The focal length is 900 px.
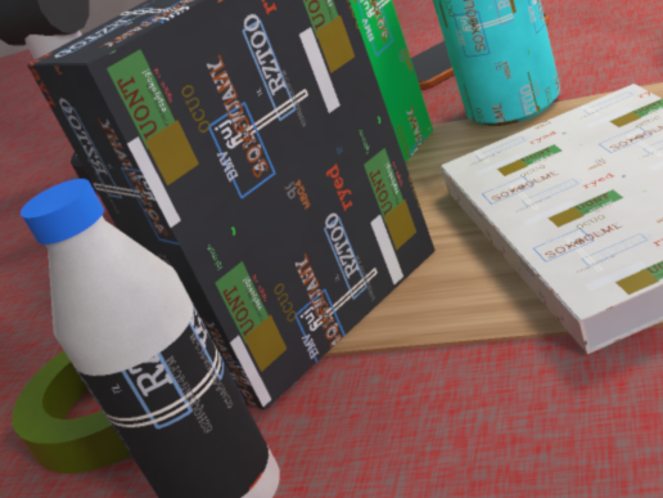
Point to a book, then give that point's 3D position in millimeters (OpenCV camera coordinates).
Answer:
[639,212], at (174, -20, 499)

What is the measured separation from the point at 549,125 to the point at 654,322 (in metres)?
0.222

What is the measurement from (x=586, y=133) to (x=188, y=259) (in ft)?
0.977

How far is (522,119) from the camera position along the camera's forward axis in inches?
27.59

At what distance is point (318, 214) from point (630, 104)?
0.253m

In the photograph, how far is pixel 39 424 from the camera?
52.9 centimetres

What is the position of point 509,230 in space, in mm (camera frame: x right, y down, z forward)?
(106, -11, 532)

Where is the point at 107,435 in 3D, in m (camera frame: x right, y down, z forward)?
(-0.124, 0.103, 0.504)

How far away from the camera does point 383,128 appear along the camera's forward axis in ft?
1.759

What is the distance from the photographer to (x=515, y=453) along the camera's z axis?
1.352ft

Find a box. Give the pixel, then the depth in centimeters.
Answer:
[247, 158], 47.2 centimeters

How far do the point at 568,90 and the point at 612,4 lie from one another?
0.188 m

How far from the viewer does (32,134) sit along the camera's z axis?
1.173 metres

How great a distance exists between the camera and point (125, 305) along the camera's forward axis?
38.0 centimetres

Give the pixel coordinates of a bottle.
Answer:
[152,366]

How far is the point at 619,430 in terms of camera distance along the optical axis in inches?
15.78

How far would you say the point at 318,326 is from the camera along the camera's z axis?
52.2cm
